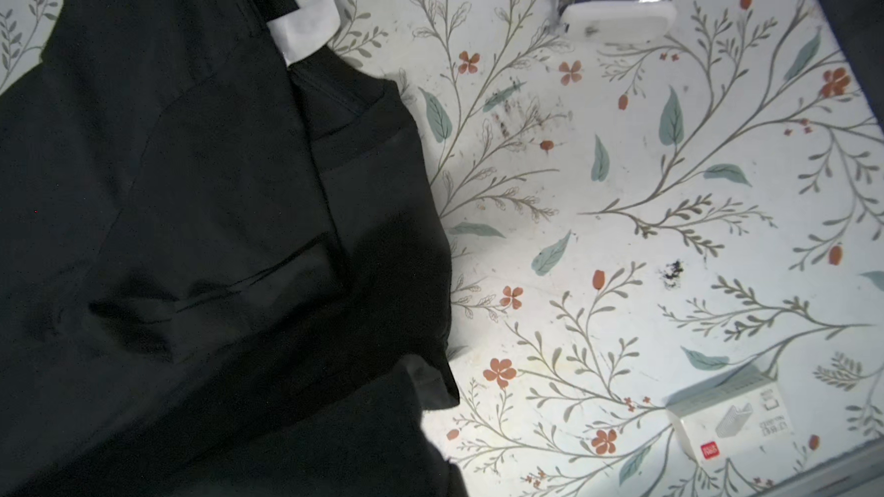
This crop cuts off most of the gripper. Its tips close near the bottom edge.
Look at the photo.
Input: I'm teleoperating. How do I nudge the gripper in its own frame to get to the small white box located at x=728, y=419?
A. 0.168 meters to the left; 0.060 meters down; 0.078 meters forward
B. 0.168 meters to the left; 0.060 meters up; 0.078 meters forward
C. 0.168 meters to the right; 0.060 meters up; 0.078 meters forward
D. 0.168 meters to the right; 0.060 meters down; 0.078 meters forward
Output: D
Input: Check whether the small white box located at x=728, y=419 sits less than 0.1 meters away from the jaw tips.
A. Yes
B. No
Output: B
